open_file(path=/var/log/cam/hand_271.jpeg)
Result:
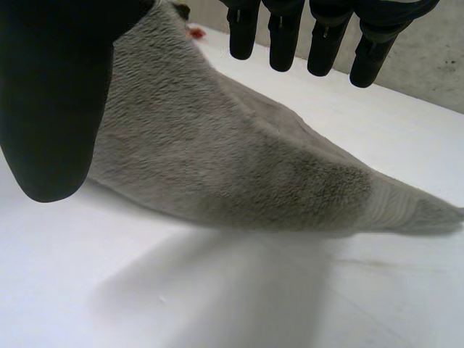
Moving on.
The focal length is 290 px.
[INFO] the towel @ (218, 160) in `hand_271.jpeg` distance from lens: 193 mm
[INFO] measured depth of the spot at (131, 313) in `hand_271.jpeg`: 145 mm
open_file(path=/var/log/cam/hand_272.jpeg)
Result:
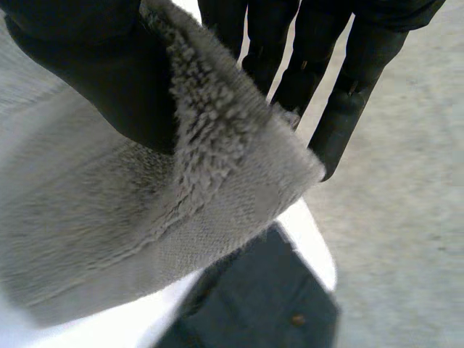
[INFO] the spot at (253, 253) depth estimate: 353 mm
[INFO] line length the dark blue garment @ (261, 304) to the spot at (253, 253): 60 mm
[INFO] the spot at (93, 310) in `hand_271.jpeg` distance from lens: 144 mm
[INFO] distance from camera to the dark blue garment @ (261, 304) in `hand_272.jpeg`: 337 mm
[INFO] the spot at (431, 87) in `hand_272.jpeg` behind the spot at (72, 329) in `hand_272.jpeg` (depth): 249 mm
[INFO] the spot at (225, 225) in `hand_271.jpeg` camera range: 198 mm
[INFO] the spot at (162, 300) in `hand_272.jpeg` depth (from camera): 300 mm
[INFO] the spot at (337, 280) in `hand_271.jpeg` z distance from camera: 182 mm
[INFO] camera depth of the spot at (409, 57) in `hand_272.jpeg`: 488 mm
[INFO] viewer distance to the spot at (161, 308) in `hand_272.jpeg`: 296 mm
